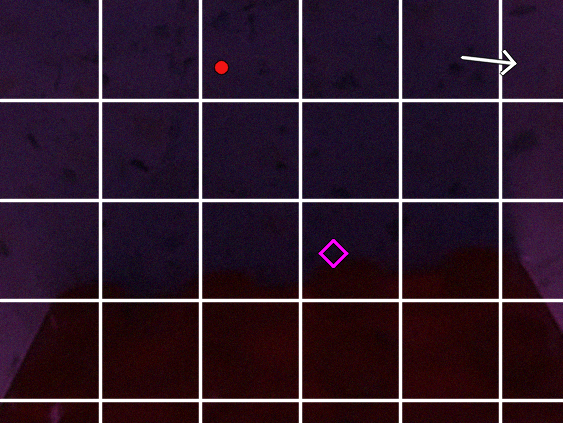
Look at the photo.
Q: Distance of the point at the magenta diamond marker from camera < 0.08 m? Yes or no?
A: no
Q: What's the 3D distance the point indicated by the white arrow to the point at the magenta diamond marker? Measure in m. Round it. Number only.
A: 0.03
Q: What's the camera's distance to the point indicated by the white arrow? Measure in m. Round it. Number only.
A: 0.10
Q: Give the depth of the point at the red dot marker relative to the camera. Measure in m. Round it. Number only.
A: 0.10
